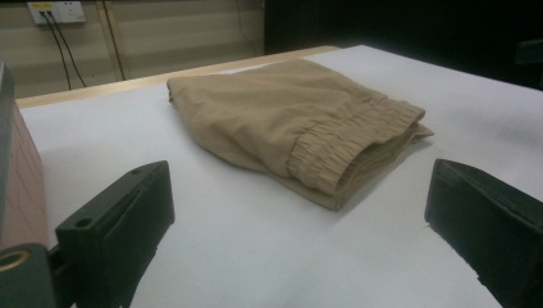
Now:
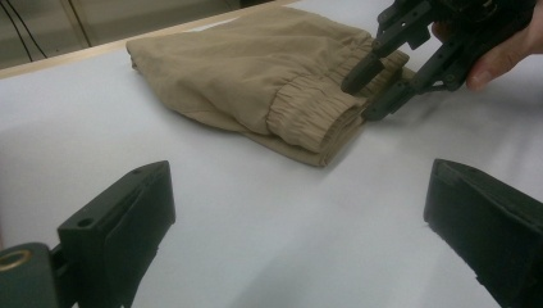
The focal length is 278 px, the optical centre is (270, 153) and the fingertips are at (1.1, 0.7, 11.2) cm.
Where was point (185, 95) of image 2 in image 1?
[216, 134]
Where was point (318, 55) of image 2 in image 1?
[341, 105]
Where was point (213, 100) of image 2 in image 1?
[241, 141]
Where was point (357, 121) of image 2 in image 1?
[372, 170]
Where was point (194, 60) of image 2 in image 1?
[226, 102]
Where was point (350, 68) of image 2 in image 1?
[370, 118]
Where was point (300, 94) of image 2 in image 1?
[317, 141]
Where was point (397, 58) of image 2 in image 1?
[412, 112]
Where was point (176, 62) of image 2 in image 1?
[210, 101]
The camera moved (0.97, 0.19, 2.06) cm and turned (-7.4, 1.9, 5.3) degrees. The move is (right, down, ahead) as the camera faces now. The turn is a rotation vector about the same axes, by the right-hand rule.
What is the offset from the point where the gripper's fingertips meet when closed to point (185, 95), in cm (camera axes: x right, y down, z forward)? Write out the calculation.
In image 1: (216, 134)
Lens distortion: small
Corrected for the turn = (216, 134) rotated by (7.4, -1.9, -5.3) degrees = (202, 103)
Disparity in x = 202 - 185 = 17 px
Pixels from centre = 202 - 270 = -68 px
Depth = (focal length · move right - pixels from centre · move ahead) / disparity = (278 · 0.97 - (-68) · 2.06) / 17 = (269.66 - (-140.08)) / 17 = 409.74 / 17 = 24.1 cm
Right of the camera = (x - centre x) · depth / focal length = (185 - 270) · 24.1 / 278 = -7.4 cm
Down from the camera = (y - centre y) · depth / focal length = (95 - 153) · 24.1 / 278 = -5.0 cm
From the fingertips = (right, down, depth) - fingertips = (-7.4, -5.0, 24.1) - (1.1, 0.7, 11.2) = (-8.5, -5.7, 12.9) cm
Between the fingers? no
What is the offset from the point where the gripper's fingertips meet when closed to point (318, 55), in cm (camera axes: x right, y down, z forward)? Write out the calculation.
In image 1: (341, 105)
Lens distortion: small
Corrected for the turn = (341, 105) rotated by (7.4, -1.9, -5.3) degrees = (327, 61)
Disparity in x = 327 - 318 = 9 px, too small to triangulate
Estimated depth ≈ 26.0 cm
Right of the camera = (x - centre x) · depth / focal length = (318 - 270) · 26.0 / 278 = 4.5 cm
Down from the camera = (y - centre y) · depth / focal length = (55 - 153) · 26.0 / 278 = -9.2 cm
From the fingertips = (right, down, depth) - fingertips = (4.5, -9.2, 26.0) - (1.1, 0.7, 11.2) = (3.4, -9.9, 14.8) cm
Between the fingers? no
